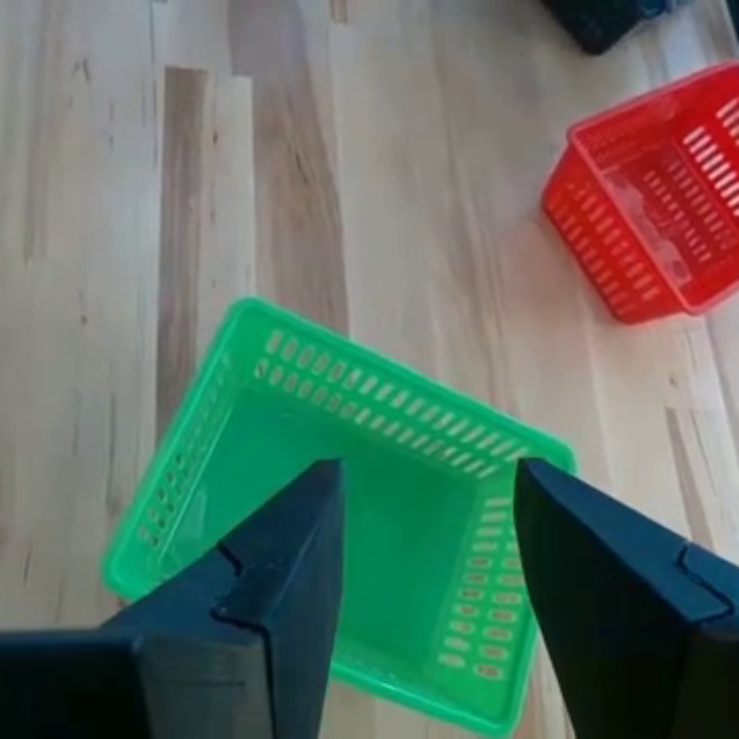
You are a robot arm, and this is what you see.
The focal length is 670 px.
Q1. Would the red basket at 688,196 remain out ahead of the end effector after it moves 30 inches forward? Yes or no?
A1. No.

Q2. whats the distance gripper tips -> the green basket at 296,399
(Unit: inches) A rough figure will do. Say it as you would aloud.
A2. Seven inches.

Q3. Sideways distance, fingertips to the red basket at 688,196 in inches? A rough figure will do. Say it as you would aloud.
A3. Right seven inches.

